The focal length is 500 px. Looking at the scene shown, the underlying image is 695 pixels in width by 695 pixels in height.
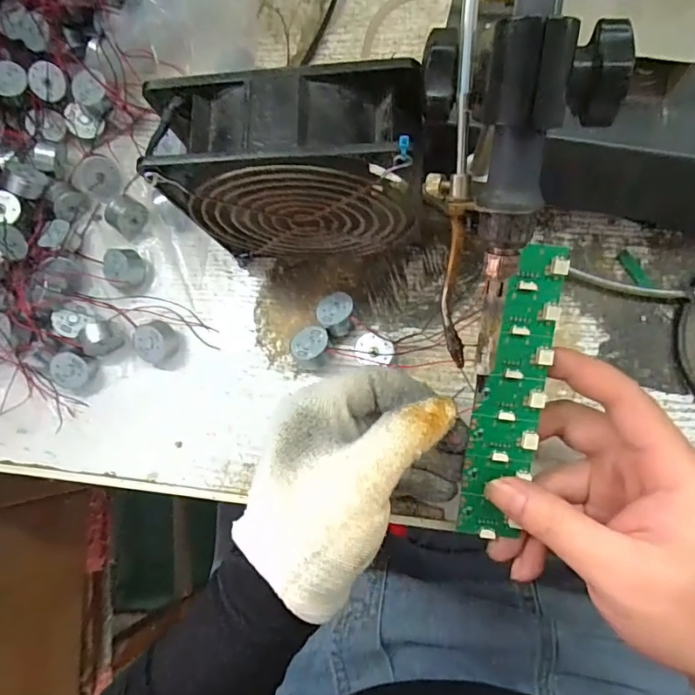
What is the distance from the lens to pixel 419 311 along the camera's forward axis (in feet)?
0.99

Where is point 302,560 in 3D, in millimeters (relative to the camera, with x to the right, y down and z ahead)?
(-18, 85, 200)

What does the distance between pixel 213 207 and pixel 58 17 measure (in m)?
0.22

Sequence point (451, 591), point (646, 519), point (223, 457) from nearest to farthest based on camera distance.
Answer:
1. point (646, 519)
2. point (223, 457)
3. point (451, 591)

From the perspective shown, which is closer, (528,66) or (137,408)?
(528,66)

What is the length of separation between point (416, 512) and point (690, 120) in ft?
0.78

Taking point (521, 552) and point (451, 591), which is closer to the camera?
point (521, 552)

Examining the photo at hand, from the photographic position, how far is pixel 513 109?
16.4 centimetres

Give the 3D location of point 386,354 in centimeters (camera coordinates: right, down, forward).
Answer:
(2.2, 0.4, 28.9)

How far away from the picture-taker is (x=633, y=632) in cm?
20.0

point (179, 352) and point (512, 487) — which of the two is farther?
point (179, 352)

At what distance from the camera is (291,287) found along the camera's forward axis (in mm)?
317

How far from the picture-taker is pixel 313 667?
386 millimetres

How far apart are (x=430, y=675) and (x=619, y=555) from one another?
24.2 centimetres

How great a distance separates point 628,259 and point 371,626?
0.31m

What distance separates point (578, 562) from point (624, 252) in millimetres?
181

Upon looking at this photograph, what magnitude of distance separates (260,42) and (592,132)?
9.28 inches

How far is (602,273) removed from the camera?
0.961ft

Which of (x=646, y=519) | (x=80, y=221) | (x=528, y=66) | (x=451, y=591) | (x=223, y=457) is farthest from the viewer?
(x=451, y=591)

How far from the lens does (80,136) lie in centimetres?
33.7

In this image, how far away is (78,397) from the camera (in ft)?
1.05

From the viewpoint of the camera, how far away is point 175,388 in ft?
1.04

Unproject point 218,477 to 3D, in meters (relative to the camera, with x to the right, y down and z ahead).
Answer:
(-0.078, 0.078, 0.302)
